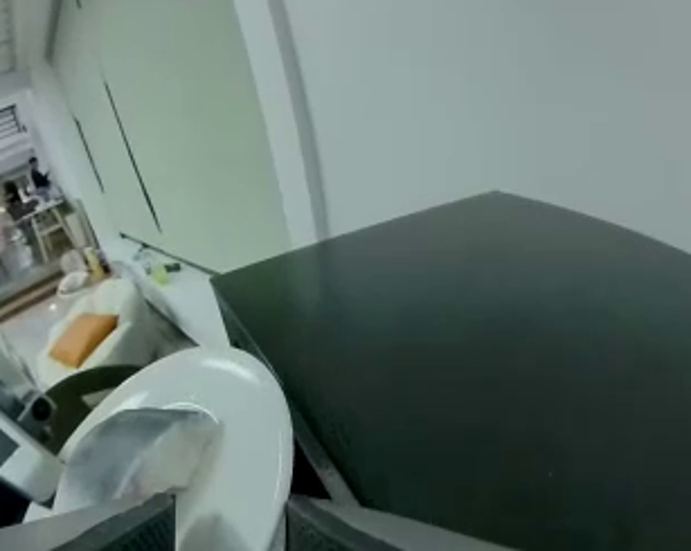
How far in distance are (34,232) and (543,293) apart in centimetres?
474.6

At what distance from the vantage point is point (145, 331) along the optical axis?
1792 millimetres

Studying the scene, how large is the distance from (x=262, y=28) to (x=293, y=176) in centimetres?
28.4

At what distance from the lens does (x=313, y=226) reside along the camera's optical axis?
0.711 metres

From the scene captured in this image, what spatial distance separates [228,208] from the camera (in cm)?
109.8

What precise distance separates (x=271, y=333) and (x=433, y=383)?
3.68 inches

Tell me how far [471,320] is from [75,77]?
8.876ft

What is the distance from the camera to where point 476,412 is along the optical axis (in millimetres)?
137

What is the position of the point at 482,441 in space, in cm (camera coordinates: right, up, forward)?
(5.5, -6.0, 12.4)

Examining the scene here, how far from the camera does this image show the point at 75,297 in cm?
194.4

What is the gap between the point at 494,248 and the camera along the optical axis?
28.6 cm

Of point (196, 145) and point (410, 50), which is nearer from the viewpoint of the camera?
point (410, 50)

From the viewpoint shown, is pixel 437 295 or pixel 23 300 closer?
pixel 437 295

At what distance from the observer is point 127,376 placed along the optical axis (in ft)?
2.957

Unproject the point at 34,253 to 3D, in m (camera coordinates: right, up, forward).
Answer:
(-3.662, 0.451, 3.031)

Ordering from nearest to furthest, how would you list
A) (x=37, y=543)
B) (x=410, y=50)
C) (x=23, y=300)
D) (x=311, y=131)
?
1. (x=37, y=543)
2. (x=410, y=50)
3. (x=311, y=131)
4. (x=23, y=300)

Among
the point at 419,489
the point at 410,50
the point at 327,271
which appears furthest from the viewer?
the point at 410,50

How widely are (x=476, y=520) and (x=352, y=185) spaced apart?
1.901 ft

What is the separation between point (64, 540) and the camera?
46 millimetres

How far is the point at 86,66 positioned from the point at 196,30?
1.345 metres

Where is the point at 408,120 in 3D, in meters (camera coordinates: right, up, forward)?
(0.096, 0.219, 0.497)

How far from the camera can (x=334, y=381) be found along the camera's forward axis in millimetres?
158

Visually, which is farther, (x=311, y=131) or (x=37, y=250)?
(x=37, y=250)
